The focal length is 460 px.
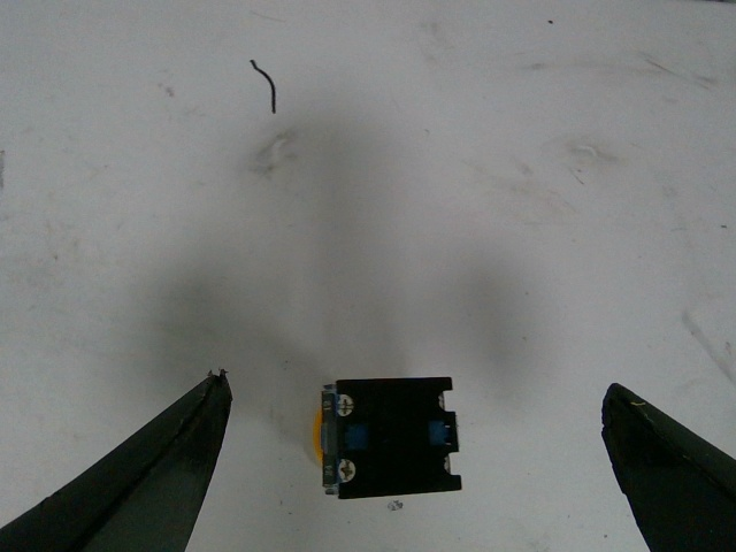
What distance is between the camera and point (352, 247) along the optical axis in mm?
213

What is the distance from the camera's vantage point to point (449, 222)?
0.740ft

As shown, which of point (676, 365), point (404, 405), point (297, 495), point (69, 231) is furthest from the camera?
point (676, 365)

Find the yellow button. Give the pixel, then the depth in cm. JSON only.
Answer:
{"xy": [391, 438], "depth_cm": 11.6}

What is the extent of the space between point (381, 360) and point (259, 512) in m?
0.076

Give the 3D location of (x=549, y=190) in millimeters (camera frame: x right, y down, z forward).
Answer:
(95, -49, 241)

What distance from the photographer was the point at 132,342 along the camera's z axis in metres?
0.186

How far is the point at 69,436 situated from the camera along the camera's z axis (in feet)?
0.563

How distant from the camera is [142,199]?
0.676ft

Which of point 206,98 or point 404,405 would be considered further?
point 206,98

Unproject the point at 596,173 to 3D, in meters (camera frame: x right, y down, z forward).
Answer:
(0.125, -0.060, 0.250)

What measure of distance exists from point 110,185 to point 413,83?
162 millimetres

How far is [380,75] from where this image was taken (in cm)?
24.9

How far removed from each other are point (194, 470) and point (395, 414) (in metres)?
0.051

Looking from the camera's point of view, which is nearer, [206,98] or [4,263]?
[4,263]

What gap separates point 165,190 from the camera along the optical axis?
20.9 centimetres

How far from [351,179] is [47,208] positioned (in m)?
0.136

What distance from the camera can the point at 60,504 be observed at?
6.4cm
